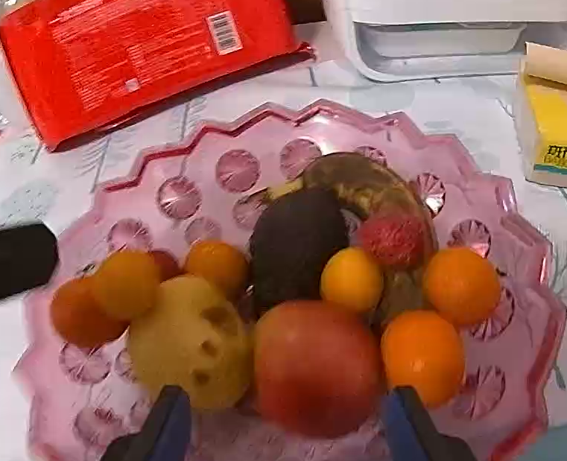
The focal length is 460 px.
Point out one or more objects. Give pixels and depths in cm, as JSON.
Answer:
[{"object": "dark avocado", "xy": [297, 245], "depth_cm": 24.4}, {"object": "lychee", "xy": [394, 237], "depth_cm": 21.3}, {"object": "yellow pear", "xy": [189, 342], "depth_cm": 20.0}, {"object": "pink scalloped fruit plate", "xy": [167, 189], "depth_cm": 29.5}, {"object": "red apple", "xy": [316, 364], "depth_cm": 18.5}]

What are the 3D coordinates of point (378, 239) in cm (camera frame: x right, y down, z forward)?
(4.6, 0.4, 21.6)

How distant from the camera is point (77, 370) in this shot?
21.9cm

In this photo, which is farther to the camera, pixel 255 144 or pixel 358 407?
pixel 255 144

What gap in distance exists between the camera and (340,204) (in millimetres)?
263

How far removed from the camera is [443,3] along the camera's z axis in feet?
1.090

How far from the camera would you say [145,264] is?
0.203 m

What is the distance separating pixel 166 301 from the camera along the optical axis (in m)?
0.213

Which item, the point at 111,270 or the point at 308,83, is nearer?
the point at 111,270

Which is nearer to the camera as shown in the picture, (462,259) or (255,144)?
(462,259)

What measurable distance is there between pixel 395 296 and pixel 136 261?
127 mm

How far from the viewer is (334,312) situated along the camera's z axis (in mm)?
203

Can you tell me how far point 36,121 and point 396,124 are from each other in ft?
1.178

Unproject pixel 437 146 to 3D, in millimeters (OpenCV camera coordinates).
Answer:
(91, -51, 258)

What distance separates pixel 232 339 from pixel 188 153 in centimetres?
14.0

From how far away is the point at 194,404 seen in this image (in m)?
0.199

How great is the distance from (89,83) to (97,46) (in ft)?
0.124

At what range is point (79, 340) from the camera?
0.207 m
